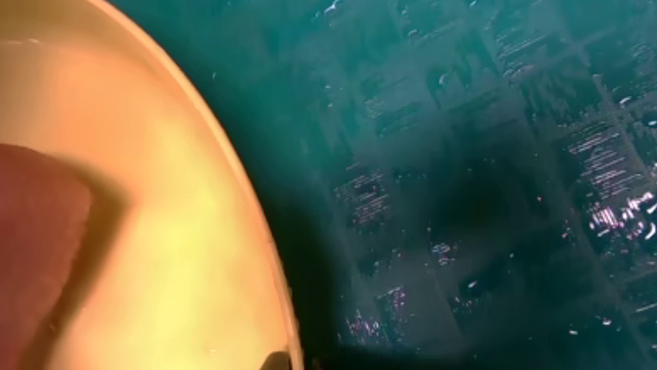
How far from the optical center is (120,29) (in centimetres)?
11.4

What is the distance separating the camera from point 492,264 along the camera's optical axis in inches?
3.72

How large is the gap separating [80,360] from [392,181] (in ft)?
0.249

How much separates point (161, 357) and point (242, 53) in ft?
0.208

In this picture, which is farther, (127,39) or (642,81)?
(127,39)

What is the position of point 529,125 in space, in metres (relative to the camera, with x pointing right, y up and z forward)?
(0.034, 0.010, 0.095)

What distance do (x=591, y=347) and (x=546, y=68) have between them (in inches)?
1.82

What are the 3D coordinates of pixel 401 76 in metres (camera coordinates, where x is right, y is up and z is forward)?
(0.013, 0.020, 0.102)

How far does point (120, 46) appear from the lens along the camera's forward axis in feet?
0.378

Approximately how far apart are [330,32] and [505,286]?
0.057 m

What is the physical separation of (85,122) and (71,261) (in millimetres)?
30

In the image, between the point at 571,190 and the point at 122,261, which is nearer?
the point at 571,190

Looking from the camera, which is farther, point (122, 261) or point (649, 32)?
point (122, 261)

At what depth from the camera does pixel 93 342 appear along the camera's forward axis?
0.371 feet

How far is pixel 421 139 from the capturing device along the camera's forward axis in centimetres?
10.0

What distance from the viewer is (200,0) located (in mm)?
115

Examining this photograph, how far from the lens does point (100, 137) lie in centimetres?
11.6

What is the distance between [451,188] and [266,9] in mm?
52

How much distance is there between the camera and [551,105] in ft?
0.308

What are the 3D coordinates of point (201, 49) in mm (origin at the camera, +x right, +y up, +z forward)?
(-27, 29, 114)

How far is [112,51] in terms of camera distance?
0.383 ft
